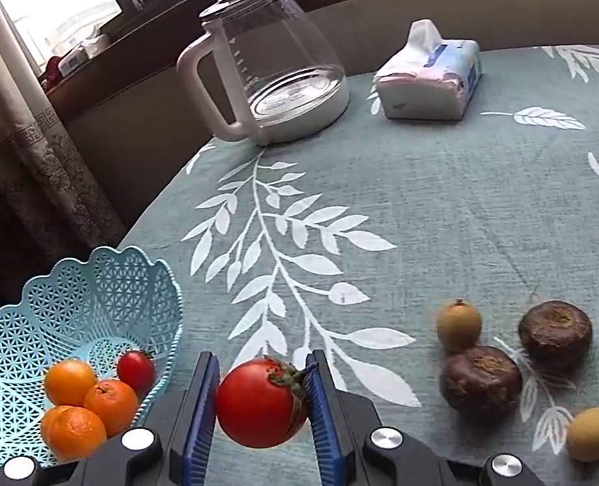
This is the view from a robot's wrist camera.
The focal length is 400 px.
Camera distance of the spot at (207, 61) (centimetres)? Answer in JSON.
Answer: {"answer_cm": 72.5}
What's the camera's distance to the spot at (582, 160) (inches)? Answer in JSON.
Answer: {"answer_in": 10.5}
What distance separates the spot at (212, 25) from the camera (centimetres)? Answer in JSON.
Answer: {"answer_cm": 40.4}
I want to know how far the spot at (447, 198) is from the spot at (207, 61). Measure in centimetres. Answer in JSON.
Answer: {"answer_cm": 61.3}
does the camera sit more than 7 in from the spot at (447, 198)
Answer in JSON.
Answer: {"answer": true}
